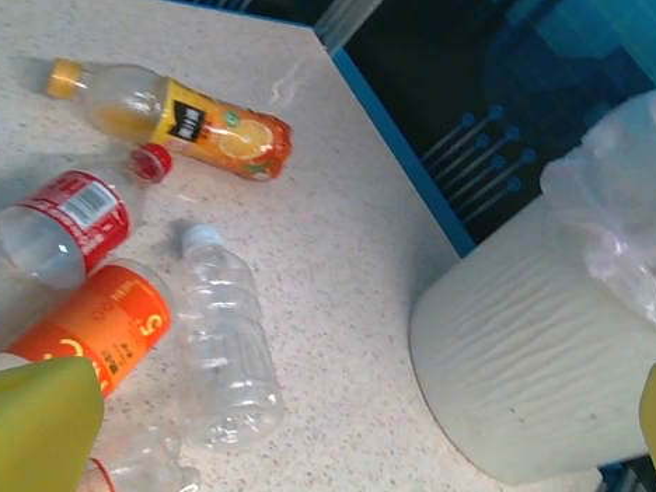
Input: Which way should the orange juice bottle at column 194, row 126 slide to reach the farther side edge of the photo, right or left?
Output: right
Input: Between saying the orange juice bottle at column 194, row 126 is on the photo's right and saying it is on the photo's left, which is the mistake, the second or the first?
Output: the first
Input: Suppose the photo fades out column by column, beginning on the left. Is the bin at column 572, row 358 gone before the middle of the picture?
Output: no
